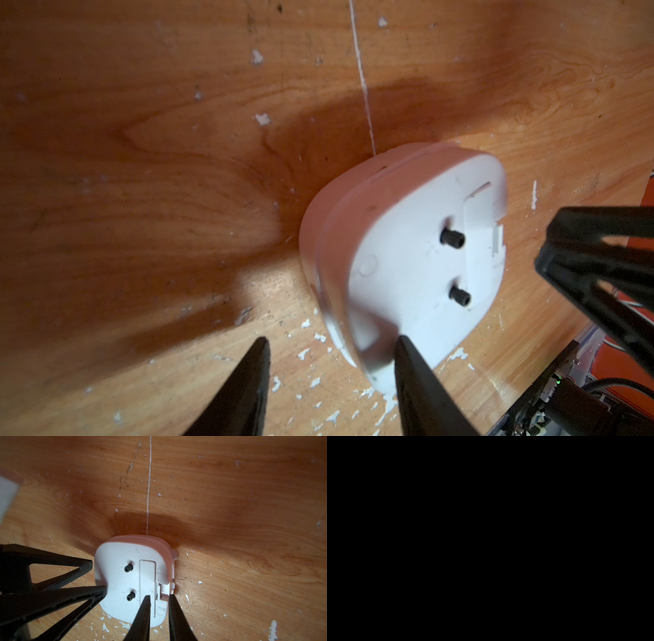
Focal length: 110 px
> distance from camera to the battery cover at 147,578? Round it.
5 inches
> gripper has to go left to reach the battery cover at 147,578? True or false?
true
